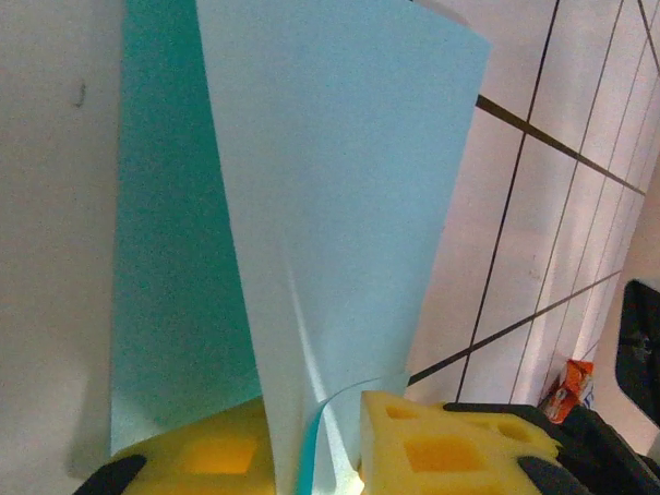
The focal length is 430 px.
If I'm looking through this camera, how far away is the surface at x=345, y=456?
about 13.0 cm
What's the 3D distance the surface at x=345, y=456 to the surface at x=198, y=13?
about 12.1 cm
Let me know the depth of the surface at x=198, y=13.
about 6.5 cm
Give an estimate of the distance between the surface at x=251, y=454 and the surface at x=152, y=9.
about 6.9 cm
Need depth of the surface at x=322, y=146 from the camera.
about 8.9 cm
